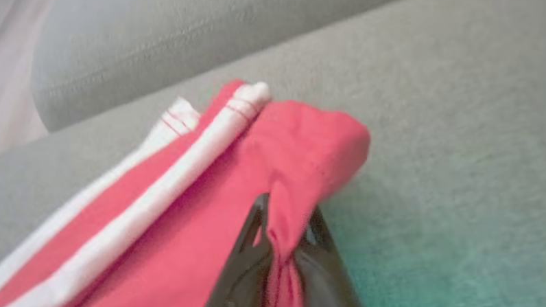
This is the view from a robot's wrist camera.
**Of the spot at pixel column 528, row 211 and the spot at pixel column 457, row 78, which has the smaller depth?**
The spot at pixel column 528, row 211

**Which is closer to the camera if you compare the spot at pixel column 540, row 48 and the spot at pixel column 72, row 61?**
The spot at pixel column 540, row 48

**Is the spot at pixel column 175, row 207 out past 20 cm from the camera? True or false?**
False

